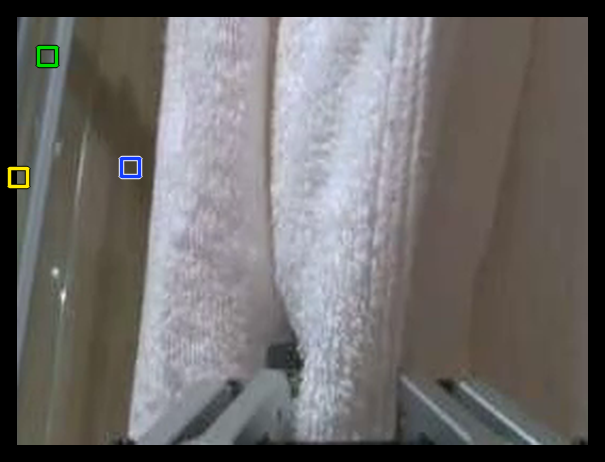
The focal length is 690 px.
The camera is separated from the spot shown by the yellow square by 48.5 cm.
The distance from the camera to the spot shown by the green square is 51.9 cm.
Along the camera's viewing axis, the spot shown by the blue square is 89.5 cm out.
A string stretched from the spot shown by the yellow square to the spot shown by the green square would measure 8.0 cm.
